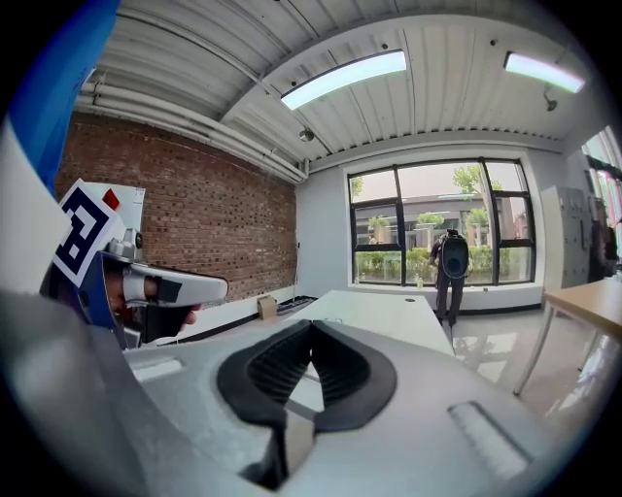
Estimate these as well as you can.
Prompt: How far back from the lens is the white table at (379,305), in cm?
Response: It's roughly 71.0 centimetres from the lens.

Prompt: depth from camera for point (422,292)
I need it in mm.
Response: Point (422,292) sits about 1930 millimetres away.

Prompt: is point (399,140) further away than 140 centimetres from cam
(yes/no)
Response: yes

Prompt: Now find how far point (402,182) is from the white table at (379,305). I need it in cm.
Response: Just about 256.8 centimetres.

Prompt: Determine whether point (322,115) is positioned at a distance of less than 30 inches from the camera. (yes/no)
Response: no

